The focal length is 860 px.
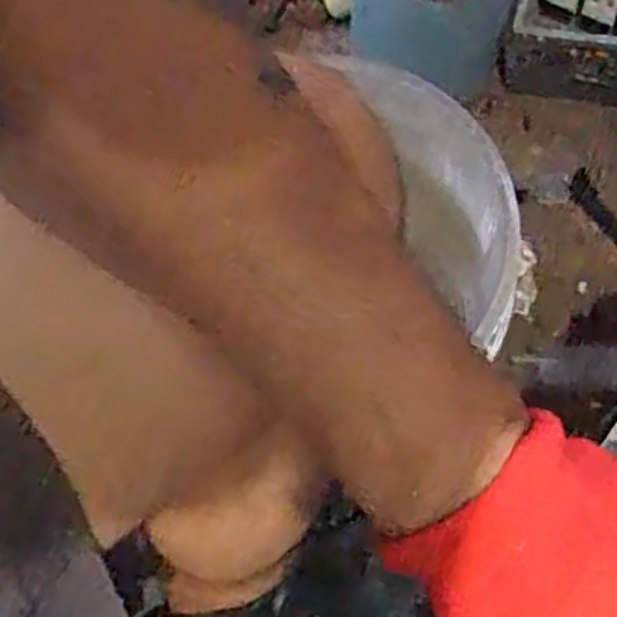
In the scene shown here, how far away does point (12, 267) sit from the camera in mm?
316

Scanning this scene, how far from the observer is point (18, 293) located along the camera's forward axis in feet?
1.035

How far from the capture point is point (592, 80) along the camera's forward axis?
2.795ft

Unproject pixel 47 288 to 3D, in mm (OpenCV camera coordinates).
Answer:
(-89, -8, 316)

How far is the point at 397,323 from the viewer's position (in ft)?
0.754

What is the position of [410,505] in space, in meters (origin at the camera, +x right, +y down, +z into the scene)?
(0.029, 0.054, 0.238)

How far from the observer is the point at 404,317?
0.758 feet

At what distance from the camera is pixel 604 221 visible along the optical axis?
81.8 centimetres

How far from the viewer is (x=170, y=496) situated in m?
0.356

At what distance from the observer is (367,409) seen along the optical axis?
23.4 centimetres

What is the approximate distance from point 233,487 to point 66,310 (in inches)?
4.65

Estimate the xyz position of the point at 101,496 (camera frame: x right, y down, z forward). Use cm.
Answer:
(-7.6, 7.0, 34.1)

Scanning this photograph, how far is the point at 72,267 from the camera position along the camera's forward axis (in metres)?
0.319
